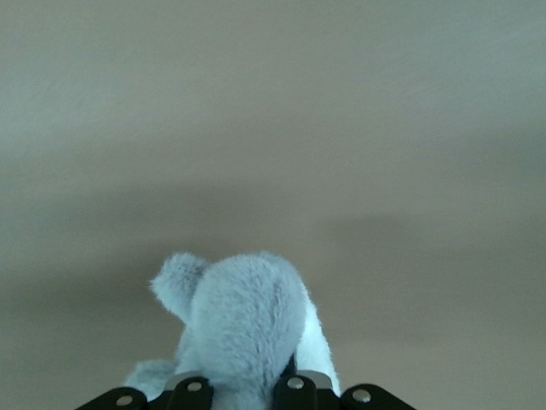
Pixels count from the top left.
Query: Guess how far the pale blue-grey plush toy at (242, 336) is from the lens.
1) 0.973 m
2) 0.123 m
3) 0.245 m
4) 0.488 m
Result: 2) 0.123 m
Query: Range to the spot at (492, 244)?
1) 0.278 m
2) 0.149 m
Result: 1) 0.278 m
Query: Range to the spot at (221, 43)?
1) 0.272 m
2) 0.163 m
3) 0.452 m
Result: 1) 0.272 m
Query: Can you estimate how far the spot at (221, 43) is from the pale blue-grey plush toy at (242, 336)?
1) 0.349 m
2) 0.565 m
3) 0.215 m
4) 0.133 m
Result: 3) 0.215 m
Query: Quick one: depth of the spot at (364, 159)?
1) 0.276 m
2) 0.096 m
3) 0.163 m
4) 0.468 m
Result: 1) 0.276 m
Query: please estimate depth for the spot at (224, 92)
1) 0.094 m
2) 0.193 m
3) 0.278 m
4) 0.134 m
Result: 3) 0.278 m
